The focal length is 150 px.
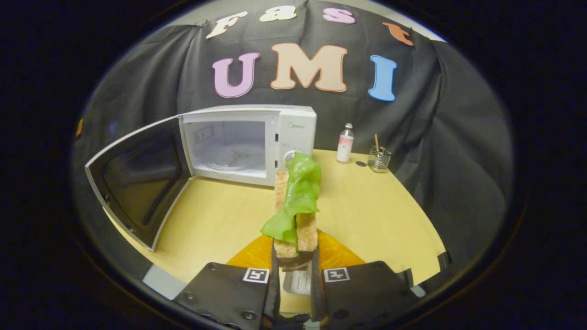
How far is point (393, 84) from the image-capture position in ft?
1.68

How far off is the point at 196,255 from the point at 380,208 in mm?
515

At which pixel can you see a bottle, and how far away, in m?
(345, 143), 0.604 m

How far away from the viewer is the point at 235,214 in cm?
33.8

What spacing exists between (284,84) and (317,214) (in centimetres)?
64.3

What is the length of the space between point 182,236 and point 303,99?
750 mm

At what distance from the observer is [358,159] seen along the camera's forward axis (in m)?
0.71

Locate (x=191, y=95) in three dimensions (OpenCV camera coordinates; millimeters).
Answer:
(-642, -512, 633)

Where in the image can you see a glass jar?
[379, 159]

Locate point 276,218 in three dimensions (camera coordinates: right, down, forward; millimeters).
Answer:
(-14, 44, 107)

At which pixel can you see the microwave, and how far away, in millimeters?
(293, 130), 318 millimeters

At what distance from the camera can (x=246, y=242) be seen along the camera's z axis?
267 mm

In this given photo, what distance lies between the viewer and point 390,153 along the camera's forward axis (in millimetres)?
558

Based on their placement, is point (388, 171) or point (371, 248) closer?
point (371, 248)

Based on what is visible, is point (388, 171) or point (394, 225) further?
point (388, 171)

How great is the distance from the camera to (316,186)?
0.13m

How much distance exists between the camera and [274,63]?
53.2 centimetres

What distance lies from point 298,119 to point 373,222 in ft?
1.17

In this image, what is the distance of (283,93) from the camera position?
2.030ft

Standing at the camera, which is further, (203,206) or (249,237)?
(203,206)
